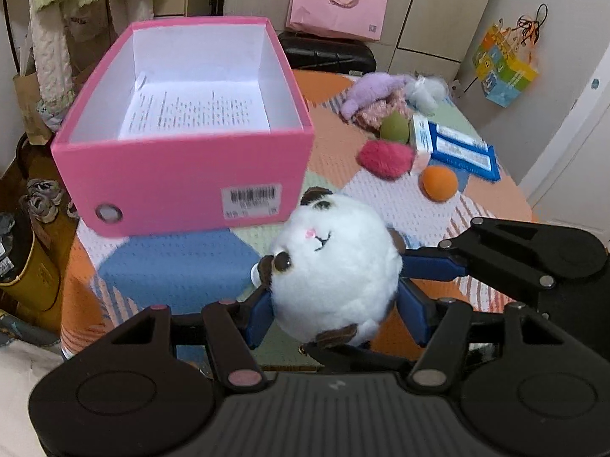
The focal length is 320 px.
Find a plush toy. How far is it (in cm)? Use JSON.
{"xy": [331, 278], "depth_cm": 12.5}
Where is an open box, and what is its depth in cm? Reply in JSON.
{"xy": [184, 121], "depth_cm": 35.7}
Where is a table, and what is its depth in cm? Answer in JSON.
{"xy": [179, 257], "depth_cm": 24.7}
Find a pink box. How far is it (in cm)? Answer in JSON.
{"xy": [184, 151], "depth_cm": 19.3}
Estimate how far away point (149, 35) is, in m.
0.330
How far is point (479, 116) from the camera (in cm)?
116.0
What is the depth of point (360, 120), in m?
0.424
